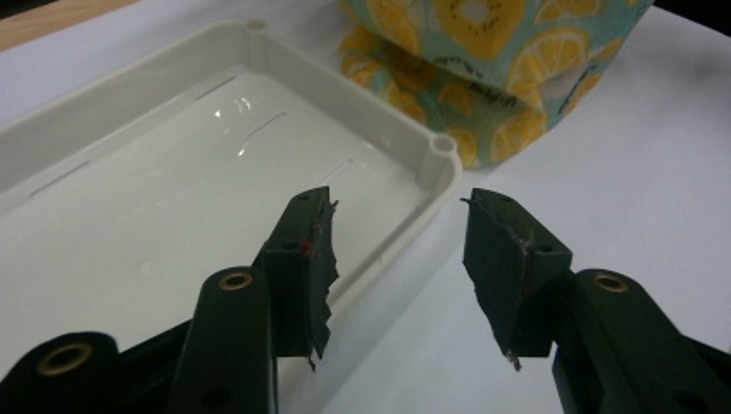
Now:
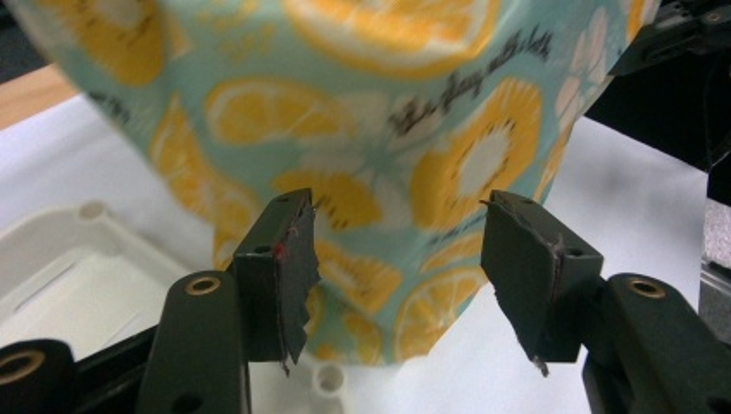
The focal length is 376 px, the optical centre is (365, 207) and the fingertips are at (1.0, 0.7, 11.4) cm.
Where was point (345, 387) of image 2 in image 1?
[456, 151]
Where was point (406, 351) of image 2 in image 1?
[502, 152]
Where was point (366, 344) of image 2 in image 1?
[464, 151]
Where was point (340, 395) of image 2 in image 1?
[452, 156]
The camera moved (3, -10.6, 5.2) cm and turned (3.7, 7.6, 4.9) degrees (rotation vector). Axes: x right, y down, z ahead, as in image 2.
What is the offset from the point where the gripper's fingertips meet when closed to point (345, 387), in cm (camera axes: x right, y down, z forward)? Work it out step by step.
In image 1: (456, 151)
Lens distortion: small
Corrected for the turn = (456, 151) rotated by (-3.7, -7.6, -4.9) degrees = (400, 171)
Disparity in y = 171 - 387 = -216 px
Pixels from centre = 171 - 207 = -36 px
Depth = (focal length * move down - pixels from centre * move ahead) / disparity = (376 * (-10.6) - (-36) * 5.2) / (-216) = (-3985.6 - (-187.2)) / (-216) = -3798.4 / (-216) = 17.6 cm
Right of the camera = (x - centre x) * depth / focal length = (345 - 365) * 17.6 / 376 = -0.9 cm
Down from the camera = (y - centre y) * depth / focal length = (387 - 207) * 17.6 / 376 = 8.4 cm
From the fingertips = (right, down, depth) - fingertips = (-0.9, 8.4, 17.6) - (1.0, 0.7, 11.4) = (-1.9, 7.7, 6.2) cm
Between the fingers? no
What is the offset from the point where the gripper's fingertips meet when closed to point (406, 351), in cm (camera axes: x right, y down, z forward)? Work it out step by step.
In image 1: (502, 152)
Lens distortion: small
Corrected for the turn = (502, 152) rotated by (-3.7, -7.6, -4.9) degrees = (443, 169)
Disparity in y = 169 - 351 = -182 px
Pixels from centre = 169 - 207 = -38 px
Depth = (focal length * move down - pixels from centre * move ahead) / disparity = (376 * (-10.6) - (-38) * 5.2) / (-182) = (-3985.6 - (-197.6)) / (-182) = -3788 / (-182) = 20.8 cm
Right of the camera = (x - centre x) * depth / focal length = (406 - 365) * 20.8 / 376 = 2.3 cm
Down from the camera = (y - centre y) * depth / focal length = (351 - 207) * 20.8 / 376 = 8.0 cm
From the fingertips = (right, down, depth) - fingertips = (2.3, 8.0, 20.8) - (1.0, 0.7, 11.4) = (1.3, 7.3, 9.4) cm
Between the fingers? no
